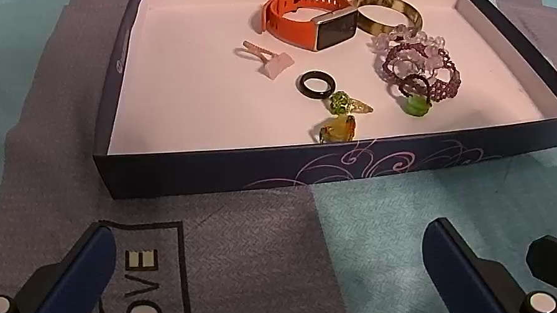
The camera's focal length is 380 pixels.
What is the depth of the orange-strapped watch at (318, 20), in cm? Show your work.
Physical size ≈ 6.9 cm
Opposite edges: (265, 3), (354, 32)
Size in pixels = √((354 − 265)² + (32 − 3)²) = 94 px
Distance = focal length × physical size ÷ size in pixels = 380 × 6.9 ÷ 94 = 27.9 cm
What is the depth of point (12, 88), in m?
0.221
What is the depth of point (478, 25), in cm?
30.5
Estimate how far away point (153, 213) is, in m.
0.168
